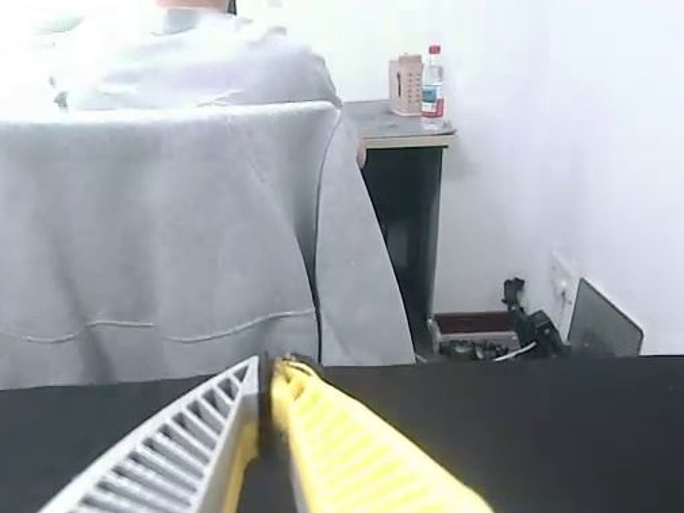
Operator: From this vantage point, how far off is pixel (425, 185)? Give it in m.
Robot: 2.13
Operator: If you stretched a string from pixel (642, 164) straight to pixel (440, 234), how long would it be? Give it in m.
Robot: 0.81
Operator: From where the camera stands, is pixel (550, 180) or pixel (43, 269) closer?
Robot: pixel (43, 269)
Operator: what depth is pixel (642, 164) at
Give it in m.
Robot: 1.39
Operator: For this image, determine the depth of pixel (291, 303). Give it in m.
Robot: 0.74
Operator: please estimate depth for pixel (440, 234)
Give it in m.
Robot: 2.13
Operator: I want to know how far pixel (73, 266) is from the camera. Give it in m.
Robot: 0.67
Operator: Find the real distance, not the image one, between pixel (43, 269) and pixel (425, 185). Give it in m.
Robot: 1.62
